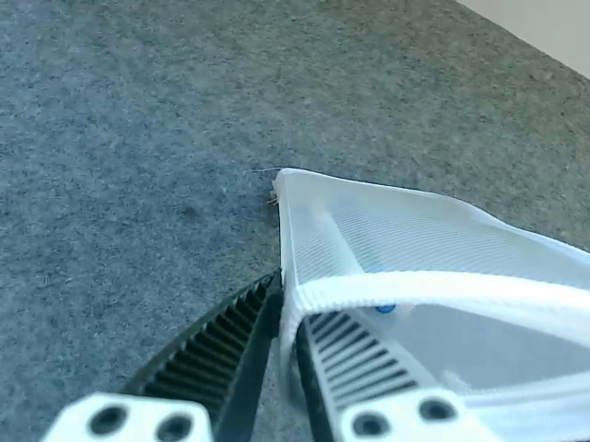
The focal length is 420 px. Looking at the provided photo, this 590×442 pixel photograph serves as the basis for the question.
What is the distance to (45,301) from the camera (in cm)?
24.9

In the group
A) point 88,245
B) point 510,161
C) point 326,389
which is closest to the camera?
point 326,389

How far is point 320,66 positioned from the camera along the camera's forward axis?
1.283 feet

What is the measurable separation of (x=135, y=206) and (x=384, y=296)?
224 mm

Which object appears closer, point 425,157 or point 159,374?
point 159,374

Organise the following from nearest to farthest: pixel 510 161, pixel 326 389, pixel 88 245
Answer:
pixel 326 389, pixel 88 245, pixel 510 161

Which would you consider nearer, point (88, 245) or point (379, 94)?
point (88, 245)

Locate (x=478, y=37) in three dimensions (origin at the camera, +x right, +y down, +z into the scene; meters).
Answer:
(0.199, -0.186, 0.451)

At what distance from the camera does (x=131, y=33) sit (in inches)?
14.81

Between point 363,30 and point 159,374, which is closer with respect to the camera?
point 159,374

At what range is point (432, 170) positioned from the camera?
0.348 metres

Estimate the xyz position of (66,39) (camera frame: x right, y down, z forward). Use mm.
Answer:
(-196, -148, 361)

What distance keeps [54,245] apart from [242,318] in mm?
206

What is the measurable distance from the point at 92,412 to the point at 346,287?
0.065 m

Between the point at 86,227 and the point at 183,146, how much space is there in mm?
92

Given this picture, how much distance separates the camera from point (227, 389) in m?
0.087

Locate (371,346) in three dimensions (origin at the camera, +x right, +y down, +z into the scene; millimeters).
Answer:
(18, 33, 101)

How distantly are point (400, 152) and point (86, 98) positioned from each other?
0.846 feet

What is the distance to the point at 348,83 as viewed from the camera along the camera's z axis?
38.6 cm

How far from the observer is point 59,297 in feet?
0.826

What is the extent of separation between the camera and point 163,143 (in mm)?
321

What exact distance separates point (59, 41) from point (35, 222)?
6.96 inches

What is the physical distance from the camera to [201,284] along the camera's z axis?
0.883 feet
